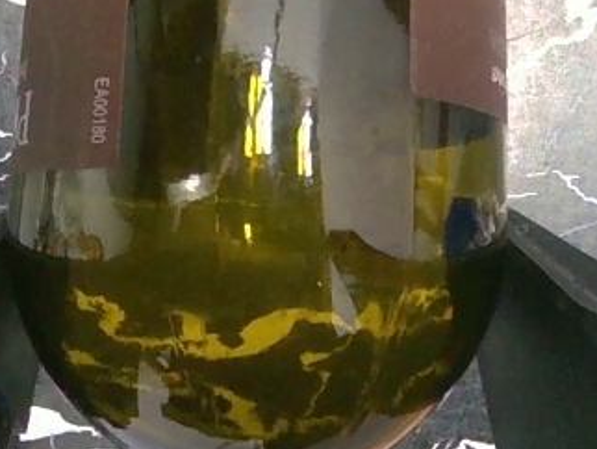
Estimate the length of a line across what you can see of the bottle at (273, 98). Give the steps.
True size ≈ 6.6 cm
Endpoints: (17, 98), (505, 98)
Size in pixels = 505 - 17 = 488 px
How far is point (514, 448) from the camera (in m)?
0.114
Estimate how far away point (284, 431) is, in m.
0.092
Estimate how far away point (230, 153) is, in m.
0.092
